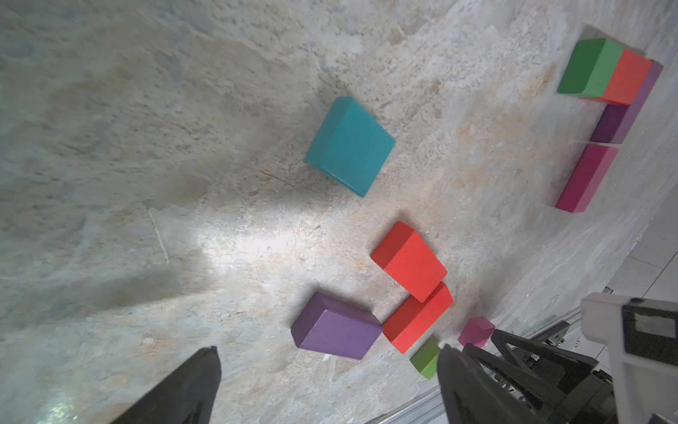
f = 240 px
Do you know how wide the teal block is?
a) 22 mm
b) 15 mm
c) 10 mm
d) 32 mm
=> d
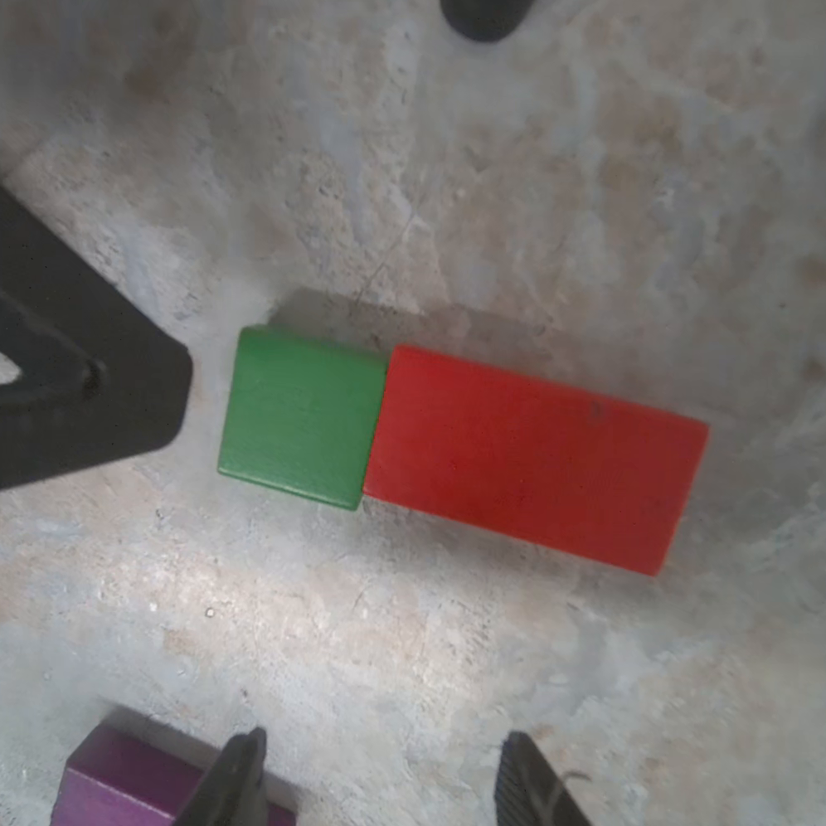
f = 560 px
Do you know how wide the green square block near (302, 416) is?
a) 10 mm
b) 31 mm
c) 17 mm
=> b
